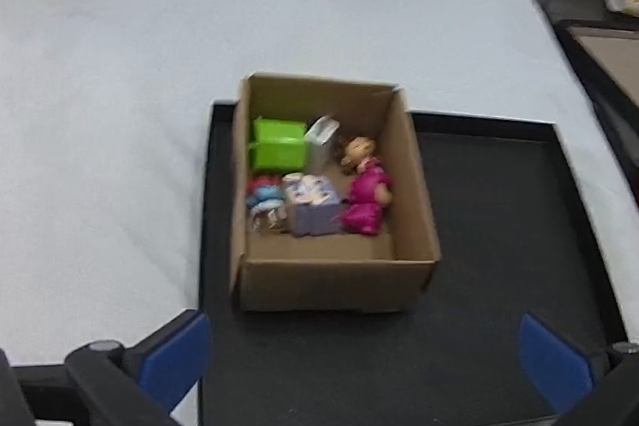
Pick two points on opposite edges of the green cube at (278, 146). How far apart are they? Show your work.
Real size ≈ 5.1 cm
Edges: (277, 171), (281, 120)
Apparent size = √((281 - 277)² + (171 - 120)²) = 51 px
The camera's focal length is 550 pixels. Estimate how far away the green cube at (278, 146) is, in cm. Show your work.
Distance from the camera = focal length · real size / apparent size = 550 · 5.1 / 51 = 55.0 cm
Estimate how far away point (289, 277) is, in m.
0.42
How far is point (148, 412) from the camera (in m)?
0.07
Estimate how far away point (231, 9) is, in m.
0.73
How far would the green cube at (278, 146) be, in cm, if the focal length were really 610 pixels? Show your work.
Distance from the camera = focal length · real size / apparent size = 610 · 5.1 / 51 = 61.0 cm
